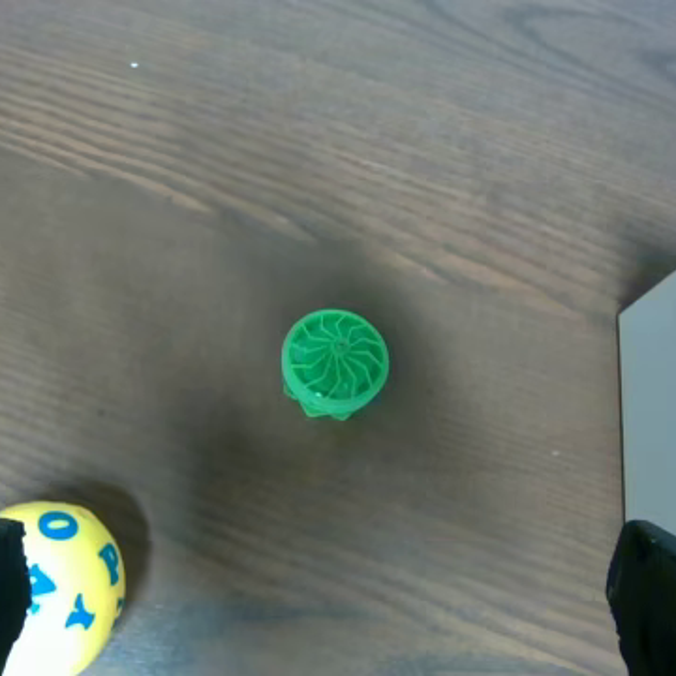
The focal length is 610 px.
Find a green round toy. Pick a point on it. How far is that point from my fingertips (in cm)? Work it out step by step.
Where the fingertips would meet: pixel (305, 555), depth ≈ 9.5 cm
Green round toy: pixel (333, 350), depth ≈ 29.3 cm
Forward = object depth - fingertip depth = 29.3 - 9.5 = 19.8 cm
Right of the fingertips ≈ 1.1 cm
Down from the fingertips ≈ -2.8 cm
Straight-line distance = √(forward² + right² + down²) = √(19.8² + 1.1² + (-2.8)²) = 20.0 cm
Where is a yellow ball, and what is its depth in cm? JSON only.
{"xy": [74, 562], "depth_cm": 21.1}
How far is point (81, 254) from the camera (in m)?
0.326
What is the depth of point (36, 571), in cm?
20.3
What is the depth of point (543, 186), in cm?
38.9
